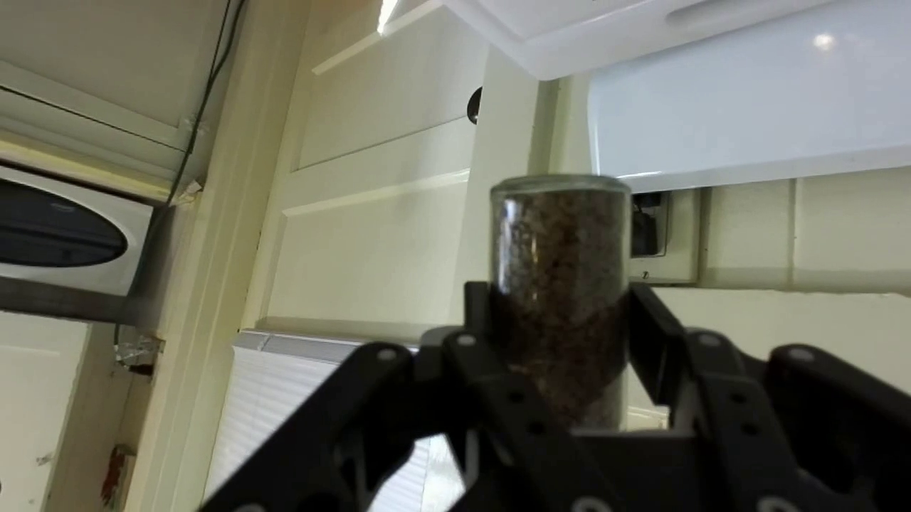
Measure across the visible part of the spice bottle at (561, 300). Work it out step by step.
Actual size ≈ 3.8 cm
Endpoints: (493, 298), (624, 302)
Size in the image = √((624 − 493)² + (302 − 298)²) = 131 px
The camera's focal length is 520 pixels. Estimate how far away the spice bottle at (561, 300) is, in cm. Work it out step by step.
Depth = focal length × actual size ÷ size in the image = 520 × 3.8 ÷ 131 = 15.1 cm
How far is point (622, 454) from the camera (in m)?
0.091
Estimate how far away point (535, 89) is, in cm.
53.5
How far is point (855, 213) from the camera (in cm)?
34.9
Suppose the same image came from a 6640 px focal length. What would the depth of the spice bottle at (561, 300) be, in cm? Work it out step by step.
Depth = focal length × actual size ÷ size in the image = 6640 × 3.8 ÷ 131 = 192.6 cm
